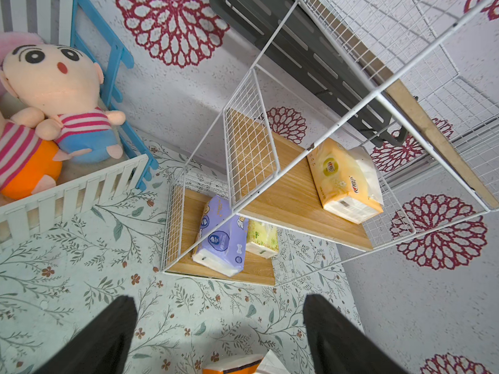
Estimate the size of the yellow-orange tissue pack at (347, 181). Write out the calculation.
True size ≈ 14.6 cm
Endpoints: (333, 140), (361, 222)
Apparent size = √((361 − 333)² + (222 − 140)²) = 87 px
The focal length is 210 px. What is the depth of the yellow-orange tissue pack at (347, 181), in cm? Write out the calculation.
Depth = focal length × true size ÷ apparent size = 210 × 14.6 ÷ 87 = 35.2 cm
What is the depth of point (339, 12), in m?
0.378
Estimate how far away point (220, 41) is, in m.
0.434
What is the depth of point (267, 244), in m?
0.511
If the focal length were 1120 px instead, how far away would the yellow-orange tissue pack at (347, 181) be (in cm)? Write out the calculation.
Depth = focal length × true size ÷ apparent size = 1120 × 14.6 ÷ 87 = 188.0 cm
